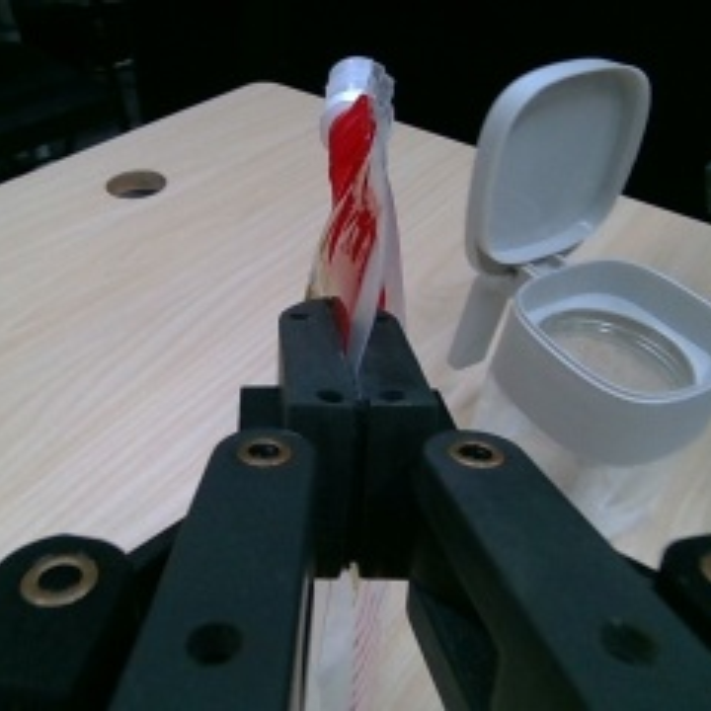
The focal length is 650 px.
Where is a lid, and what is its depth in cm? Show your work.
Pixel: (567, 117)
Endpoints: (537, 258), (576, 60)
Span in pixels = √((576 - 537)² + (258 - 60)²) = 202 px
Real span ≈ 7.7 cm
Depth = focal length · real span / span in pixels = 650 · 7.7 / 202 = 24.8 cm
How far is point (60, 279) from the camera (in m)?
0.428
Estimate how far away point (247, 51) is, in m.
1.325
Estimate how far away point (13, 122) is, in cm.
114.7
